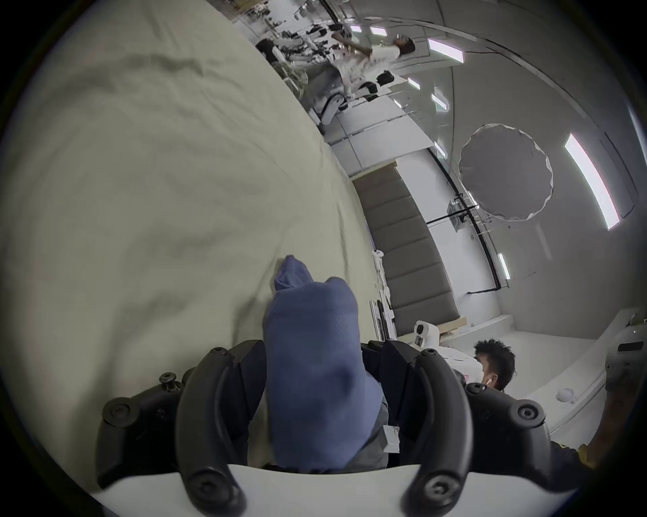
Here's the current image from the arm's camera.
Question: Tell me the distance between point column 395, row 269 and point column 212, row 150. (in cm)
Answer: 102.1 centimeters

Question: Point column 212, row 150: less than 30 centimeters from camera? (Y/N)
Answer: Y

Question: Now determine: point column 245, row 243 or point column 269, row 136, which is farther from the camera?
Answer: Probably point column 269, row 136.

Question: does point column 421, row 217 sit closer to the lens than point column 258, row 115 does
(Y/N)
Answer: N

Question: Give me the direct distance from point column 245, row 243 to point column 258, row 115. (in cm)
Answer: Roughly 27.0 centimeters in a straight line.

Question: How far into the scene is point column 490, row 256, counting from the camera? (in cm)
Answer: 470.7 centimeters or so.

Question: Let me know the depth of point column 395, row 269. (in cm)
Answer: Somewhere near 101.9 centimeters.

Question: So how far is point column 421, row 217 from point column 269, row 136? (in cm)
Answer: ~102.7 centimeters

